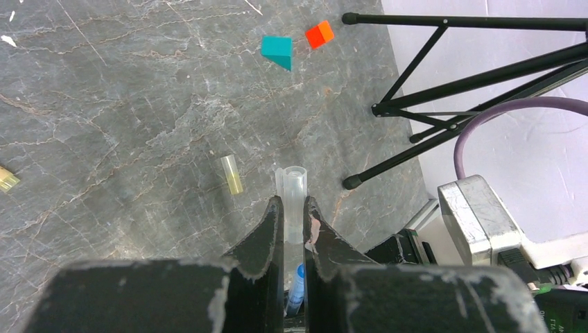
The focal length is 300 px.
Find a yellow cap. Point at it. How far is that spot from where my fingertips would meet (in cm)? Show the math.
Where the fingertips would meet: pixel (294, 204), depth ≈ 14.9 cm
Yellow cap: pixel (231, 174), depth ≈ 29.2 cm
Forward = object depth - fingertip depth = 29.2 - 14.9 = 14.3 cm
Right of the fingertips ≈ -6.3 cm
Down from the fingertips ≈ -1.2 cm
Straight-line distance = sqrt(forward^2 + right^2 + down^2) = sqrt(14.3^2 + (-6.3)^2 + (-1.2)^2) = 15.7 cm
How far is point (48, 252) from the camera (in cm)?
19.6
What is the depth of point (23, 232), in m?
0.189
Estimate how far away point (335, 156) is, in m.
0.427
